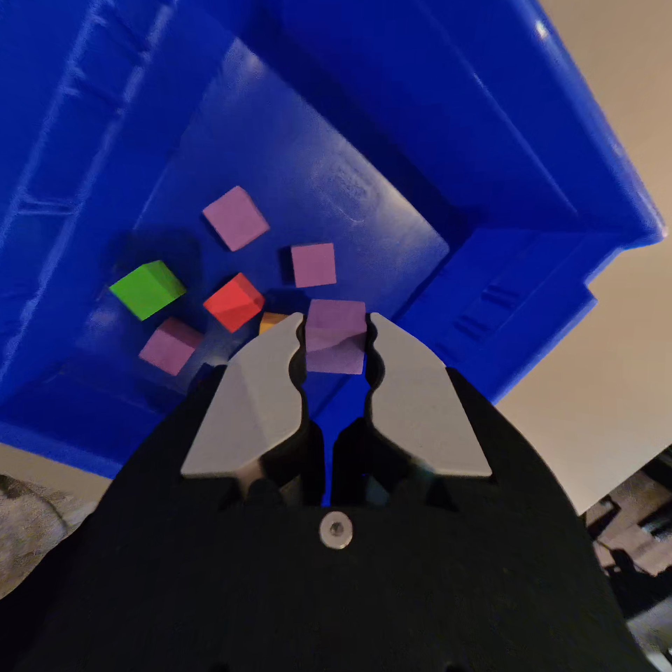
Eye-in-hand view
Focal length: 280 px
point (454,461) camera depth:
0.066 m
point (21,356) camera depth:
0.155 m
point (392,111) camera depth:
0.153 m
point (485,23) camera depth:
0.090 m
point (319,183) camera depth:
0.181 m
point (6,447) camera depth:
0.221 m
